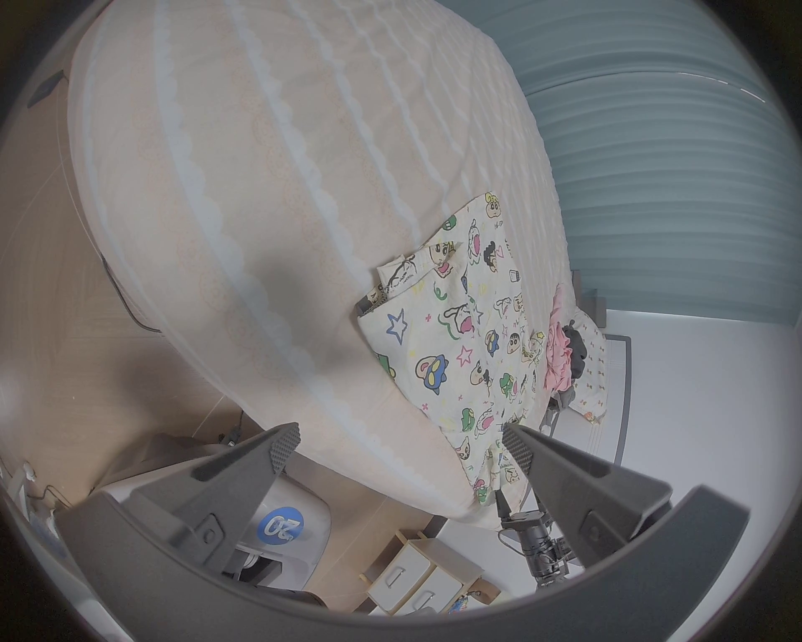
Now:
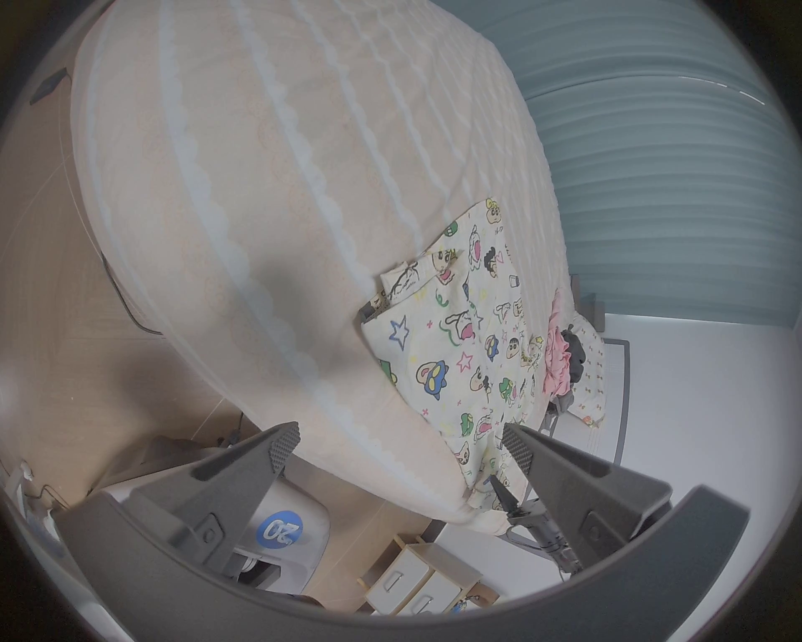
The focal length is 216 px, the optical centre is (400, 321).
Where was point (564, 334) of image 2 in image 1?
[565, 329]
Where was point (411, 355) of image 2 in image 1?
[409, 349]
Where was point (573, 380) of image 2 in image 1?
[574, 376]
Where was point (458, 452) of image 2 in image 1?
[459, 447]
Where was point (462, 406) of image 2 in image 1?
[463, 401]
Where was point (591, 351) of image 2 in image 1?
[593, 347]
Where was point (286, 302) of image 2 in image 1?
[282, 297]
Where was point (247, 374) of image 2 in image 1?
[244, 369]
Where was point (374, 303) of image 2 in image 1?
[370, 297]
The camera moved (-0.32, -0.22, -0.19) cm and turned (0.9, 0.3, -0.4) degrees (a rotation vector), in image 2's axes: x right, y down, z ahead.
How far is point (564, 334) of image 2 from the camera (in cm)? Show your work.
Same point in image 1: (565, 329)
Lens distortion: too large to triangulate
Depth ~ 81.7 cm
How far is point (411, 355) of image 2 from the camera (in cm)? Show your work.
Same point in image 1: (409, 349)
Lens distortion: small
Corrected for the turn = (409, 349) rotated by (-0.9, -0.3, 0.4) degrees = (408, 353)
Disparity in x = 408 - 411 = -3 px, too small to triangulate
Depth ~ 19.7 cm
